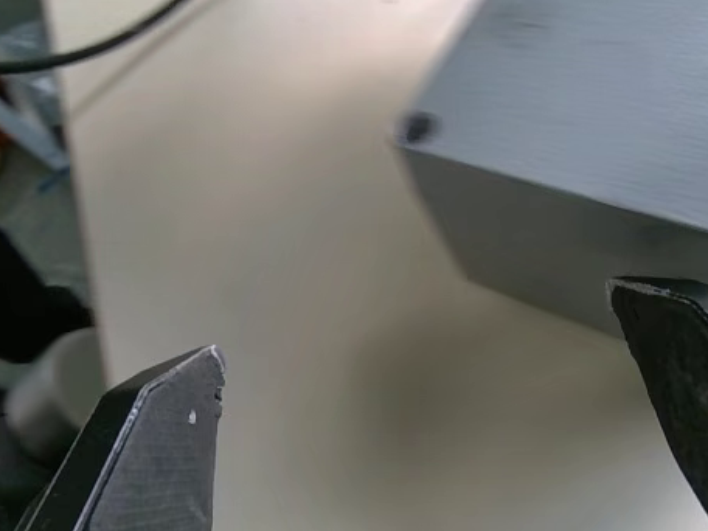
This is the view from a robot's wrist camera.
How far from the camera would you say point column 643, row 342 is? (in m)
0.094 metres

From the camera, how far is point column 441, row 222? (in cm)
13.6 centimetres

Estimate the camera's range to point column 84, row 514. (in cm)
6.1 centimetres

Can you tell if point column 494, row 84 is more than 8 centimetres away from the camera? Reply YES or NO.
YES

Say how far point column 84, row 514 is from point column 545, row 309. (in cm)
11.5 centimetres

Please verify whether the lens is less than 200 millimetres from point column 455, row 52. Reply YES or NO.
YES

